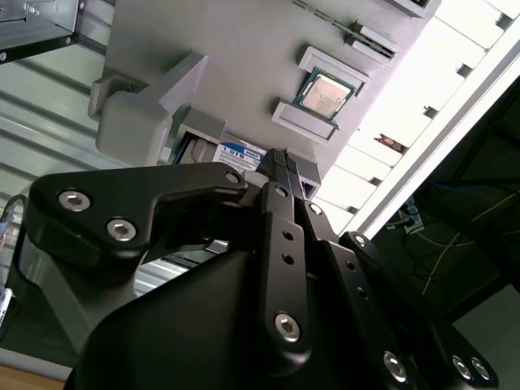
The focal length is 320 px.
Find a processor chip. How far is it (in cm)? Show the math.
Position in the image: (323, 97)
Edge pixels: (305, 86), (344, 105)
Apparent span = sqrt((344 - 305)^2 + (105 - 86)^2) = 43 px
Physical span: about 3.6 cm
Depth = focal length * physical span / apparent span = 320 * 3.6 / 43 = 26.8 cm
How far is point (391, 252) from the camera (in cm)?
142.2
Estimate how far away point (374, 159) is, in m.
0.31
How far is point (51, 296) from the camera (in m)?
0.07
